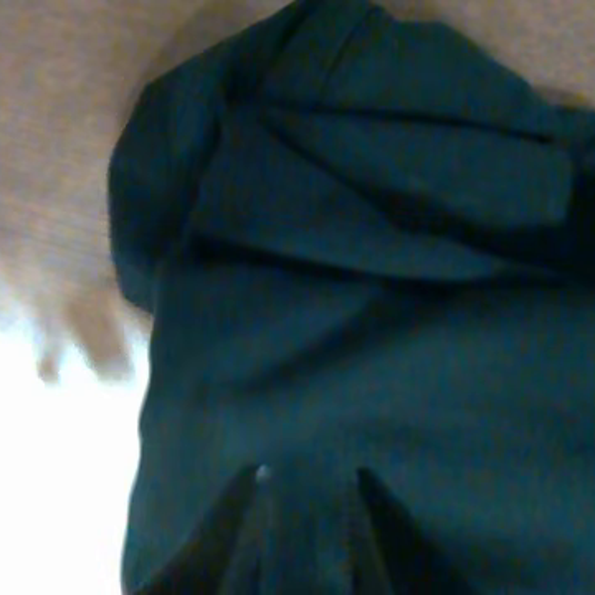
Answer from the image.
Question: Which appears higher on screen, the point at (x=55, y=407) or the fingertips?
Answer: The point at (x=55, y=407).

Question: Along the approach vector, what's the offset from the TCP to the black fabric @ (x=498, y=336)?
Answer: 0.097 meters.

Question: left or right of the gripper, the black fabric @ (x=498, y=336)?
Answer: Right.

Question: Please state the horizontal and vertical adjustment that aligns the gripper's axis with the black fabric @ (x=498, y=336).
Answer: Right 0.069 meters, down 0.022 meters.

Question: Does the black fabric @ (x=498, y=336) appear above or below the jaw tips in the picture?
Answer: Above.

